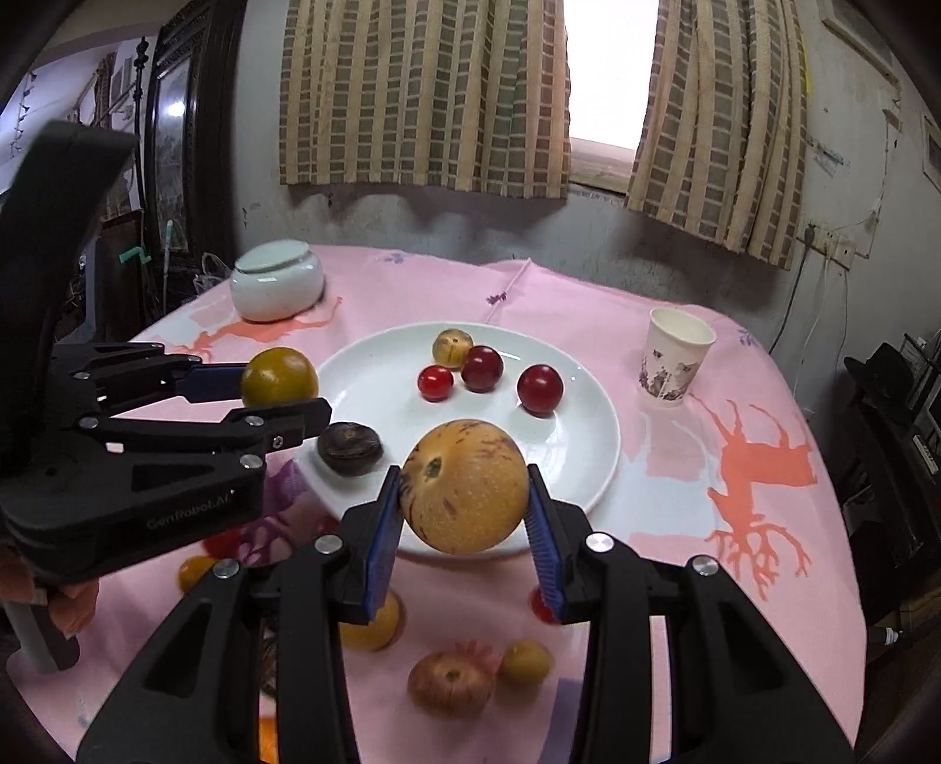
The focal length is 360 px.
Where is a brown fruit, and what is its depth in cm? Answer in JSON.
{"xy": [465, 478], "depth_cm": 9.3}
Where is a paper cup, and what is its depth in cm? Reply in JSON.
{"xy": [671, 378], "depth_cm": 30.5}
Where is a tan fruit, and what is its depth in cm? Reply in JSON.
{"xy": [452, 346], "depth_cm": 34.0}
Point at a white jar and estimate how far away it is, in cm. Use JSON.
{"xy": [279, 277], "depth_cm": 40.0}
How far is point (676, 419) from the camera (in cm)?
30.7
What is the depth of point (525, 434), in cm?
29.3
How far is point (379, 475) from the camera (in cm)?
25.0
